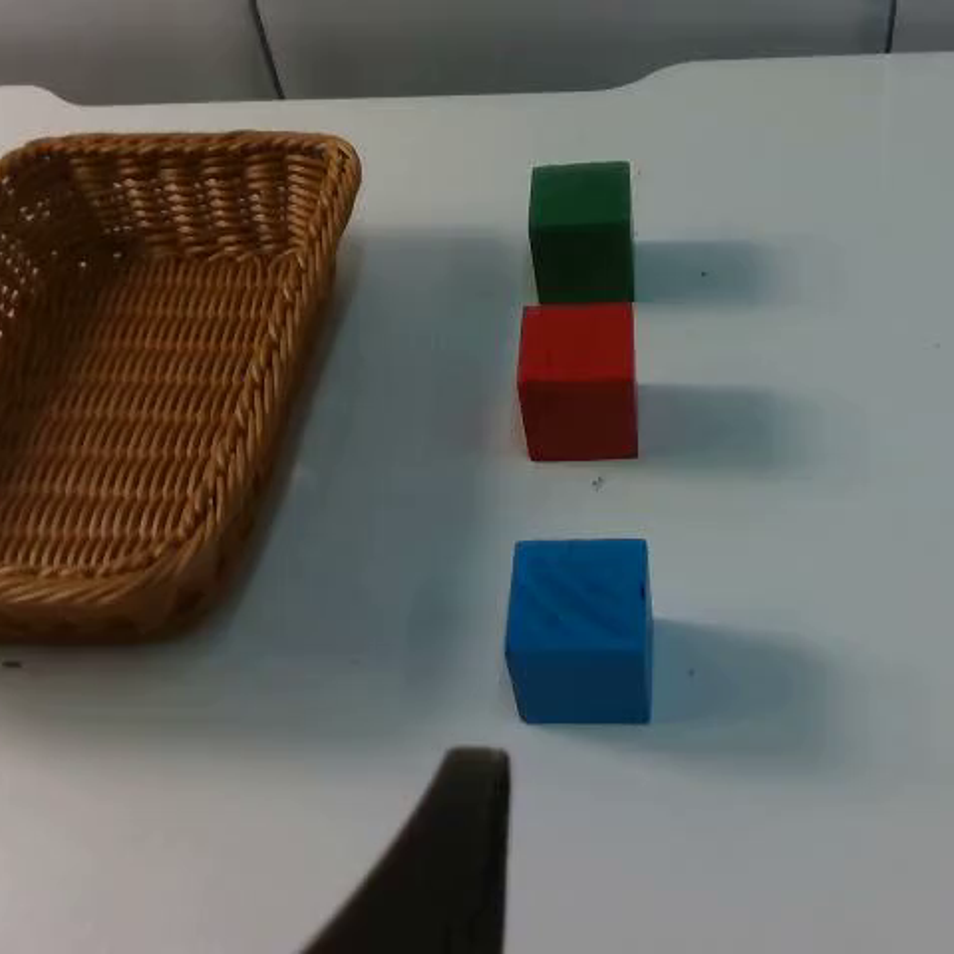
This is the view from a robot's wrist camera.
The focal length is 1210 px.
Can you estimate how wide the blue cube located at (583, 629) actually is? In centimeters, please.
5.0 cm
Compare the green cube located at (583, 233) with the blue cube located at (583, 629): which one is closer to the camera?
The blue cube
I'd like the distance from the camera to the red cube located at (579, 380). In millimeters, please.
502 mm
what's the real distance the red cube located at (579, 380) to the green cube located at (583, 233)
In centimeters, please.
9.9 cm
